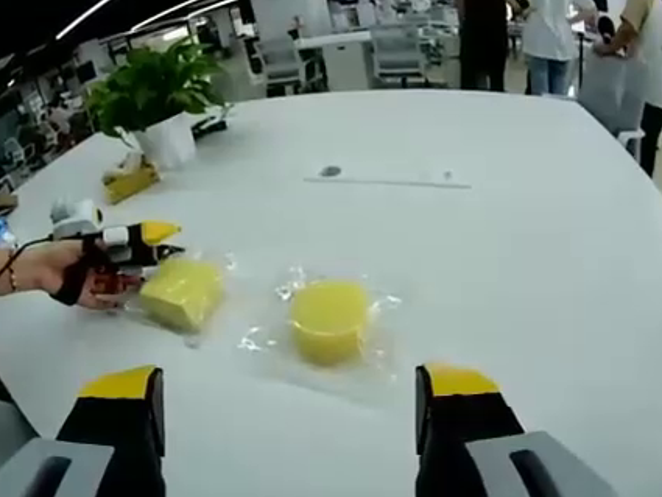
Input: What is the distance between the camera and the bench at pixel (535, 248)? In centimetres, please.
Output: Roughly 37.1 cm from the viewpoint.
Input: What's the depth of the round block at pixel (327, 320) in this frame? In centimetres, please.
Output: I'd say 29.9 cm.
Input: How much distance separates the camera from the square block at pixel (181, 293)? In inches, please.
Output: About 13.6 in from the camera.
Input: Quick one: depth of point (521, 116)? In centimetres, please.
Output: Roughly 71.4 cm.
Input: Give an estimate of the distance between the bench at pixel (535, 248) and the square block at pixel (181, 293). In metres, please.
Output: ~0.439 m
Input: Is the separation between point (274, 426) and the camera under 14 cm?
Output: No.
